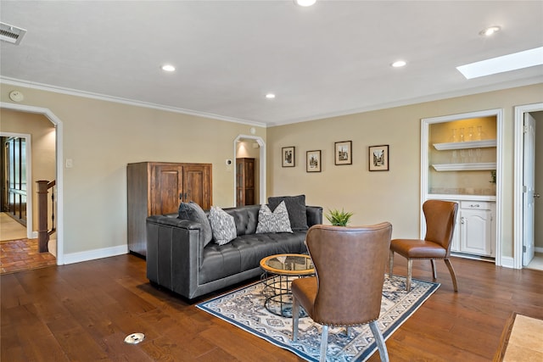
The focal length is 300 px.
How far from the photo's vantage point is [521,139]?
397 centimetres

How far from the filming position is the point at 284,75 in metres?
3.68

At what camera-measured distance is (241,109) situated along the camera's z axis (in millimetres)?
5637

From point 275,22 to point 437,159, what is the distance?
13.4 feet

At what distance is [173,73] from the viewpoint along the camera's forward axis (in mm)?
3592

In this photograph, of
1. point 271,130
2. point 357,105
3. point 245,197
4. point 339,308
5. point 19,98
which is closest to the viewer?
point 339,308

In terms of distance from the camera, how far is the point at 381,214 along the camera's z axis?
208 inches

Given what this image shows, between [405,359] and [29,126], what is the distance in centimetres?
703

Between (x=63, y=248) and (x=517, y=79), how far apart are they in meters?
6.48

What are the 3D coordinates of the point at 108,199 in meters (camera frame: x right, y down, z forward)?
(-2.54, 0.29, 4.73)

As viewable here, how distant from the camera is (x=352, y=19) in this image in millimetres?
2375

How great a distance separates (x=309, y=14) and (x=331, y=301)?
2.03 m

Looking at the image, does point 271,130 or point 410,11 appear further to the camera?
point 271,130

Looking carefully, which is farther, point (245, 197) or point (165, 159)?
point (245, 197)

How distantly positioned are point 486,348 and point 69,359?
2.89 meters

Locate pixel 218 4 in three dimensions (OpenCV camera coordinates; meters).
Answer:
(-0.37, -1.24, 2.14)

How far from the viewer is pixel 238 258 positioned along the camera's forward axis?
3232 millimetres

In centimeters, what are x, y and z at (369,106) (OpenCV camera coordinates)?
(172, -131, 534)

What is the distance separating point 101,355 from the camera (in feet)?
6.84

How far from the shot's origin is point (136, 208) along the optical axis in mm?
4703

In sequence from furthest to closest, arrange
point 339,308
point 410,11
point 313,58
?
point 313,58 → point 410,11 → point 339,308

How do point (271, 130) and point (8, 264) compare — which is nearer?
point (8, 264)

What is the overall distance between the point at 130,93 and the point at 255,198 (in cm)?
476
